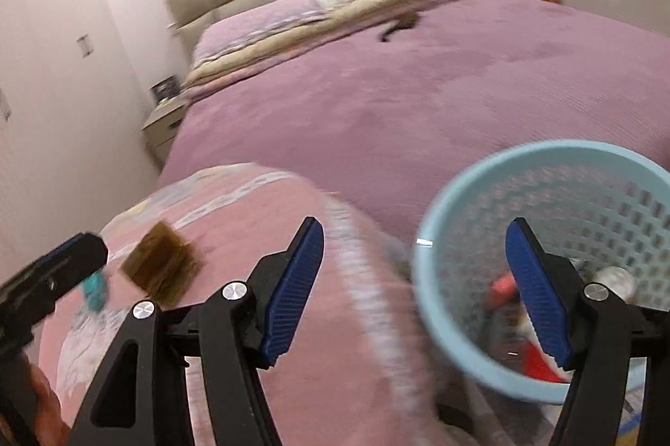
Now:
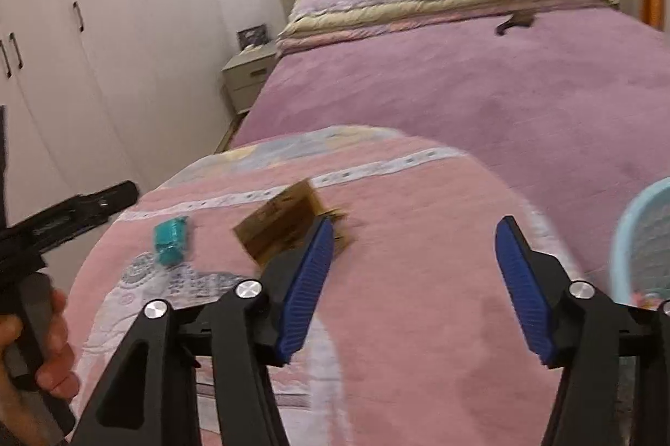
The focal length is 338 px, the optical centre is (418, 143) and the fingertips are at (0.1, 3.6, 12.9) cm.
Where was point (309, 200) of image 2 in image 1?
[168, 237]
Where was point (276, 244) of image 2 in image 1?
[156, 275]
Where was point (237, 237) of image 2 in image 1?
[128, 276]
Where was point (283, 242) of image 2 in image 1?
[163, 273]
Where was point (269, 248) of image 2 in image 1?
[151, 279]
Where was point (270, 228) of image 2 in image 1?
[146, 264]
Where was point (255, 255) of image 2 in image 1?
[144, 287]
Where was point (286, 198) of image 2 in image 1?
[151, 238]
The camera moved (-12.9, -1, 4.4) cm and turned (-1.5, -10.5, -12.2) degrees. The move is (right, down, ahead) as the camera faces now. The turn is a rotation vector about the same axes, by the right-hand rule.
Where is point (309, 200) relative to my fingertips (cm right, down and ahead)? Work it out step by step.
Match in image 1: (168, 237)
Lens distortion: too large to triangulate
Depth ~ 27.5 cm
Right of the camera ~ -9.3 cm
Down from the camera ~ 4.8 cm
Offset = (right, down, depth) - fingertips = (-9.3, 4.8, 27.5) - (0.1, 3.6, 12.9) = (-9.4, 1.2, 14.6) cm
Between the fingers? no
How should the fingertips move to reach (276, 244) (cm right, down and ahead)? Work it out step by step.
Match in image 1: (156, 275)
Lens distortion: too large to triangulate
Depth ~ 26.4 cm
Right of the camera ~ -12.2 cm
Down from the camera ~ 8.7 cm
Offset = (right, down, depth) - fingertips = (-12.2, 8.7, 26.4) - (0.1, 3.6, 12.9) = (-12.3, 5.1, 13.5) cm
Between the fingers? no
